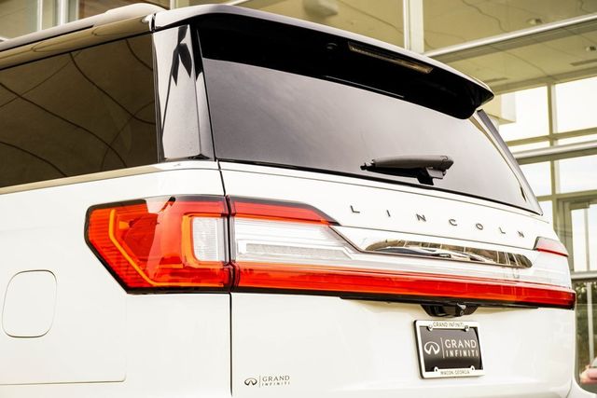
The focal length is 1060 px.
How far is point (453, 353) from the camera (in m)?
3.062
